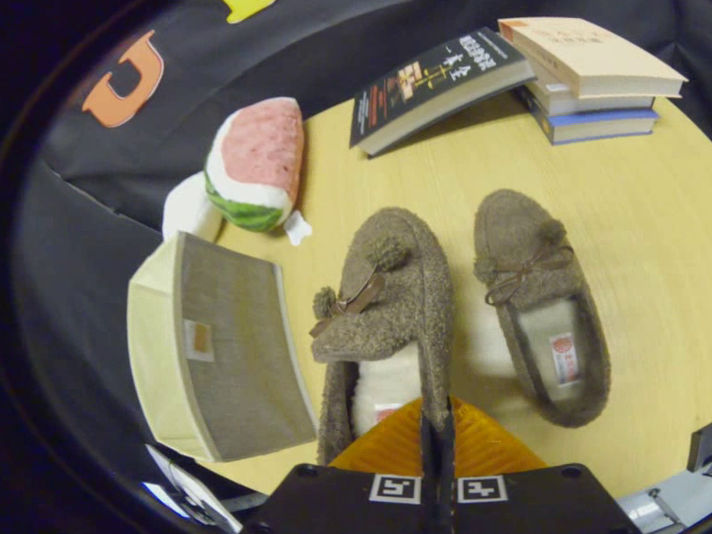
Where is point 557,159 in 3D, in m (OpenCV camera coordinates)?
(0.223, -0.151, 0.256)

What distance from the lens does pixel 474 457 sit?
72 mm

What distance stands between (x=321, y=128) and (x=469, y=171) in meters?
0.335

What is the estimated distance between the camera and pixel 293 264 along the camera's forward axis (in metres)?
0.401

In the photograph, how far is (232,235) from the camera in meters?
0.520

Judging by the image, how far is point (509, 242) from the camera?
204mm

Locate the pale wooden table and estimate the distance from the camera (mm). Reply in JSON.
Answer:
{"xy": [674, 259], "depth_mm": 148}

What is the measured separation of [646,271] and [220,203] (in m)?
0.524

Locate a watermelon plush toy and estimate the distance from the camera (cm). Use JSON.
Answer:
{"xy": [258, 163], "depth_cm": 36.6}

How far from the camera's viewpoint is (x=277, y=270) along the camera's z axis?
1.341 feet

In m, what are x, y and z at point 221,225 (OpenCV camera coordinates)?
(-0.293, -0.097, 0.560)

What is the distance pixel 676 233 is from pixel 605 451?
27.1cm

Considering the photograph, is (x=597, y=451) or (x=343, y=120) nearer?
(x=597, y=451)

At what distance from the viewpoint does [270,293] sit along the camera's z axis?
0.373 metres

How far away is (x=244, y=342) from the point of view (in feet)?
0.972

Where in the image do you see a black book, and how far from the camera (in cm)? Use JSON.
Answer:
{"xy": [431, 84], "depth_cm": 29.2}

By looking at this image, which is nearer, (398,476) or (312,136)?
(398,476)

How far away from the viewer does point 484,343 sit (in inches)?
9.39

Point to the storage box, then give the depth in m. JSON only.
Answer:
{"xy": [226, 348], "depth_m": 0.273}

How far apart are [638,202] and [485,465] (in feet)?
1.057

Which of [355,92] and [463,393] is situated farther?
[355,92]
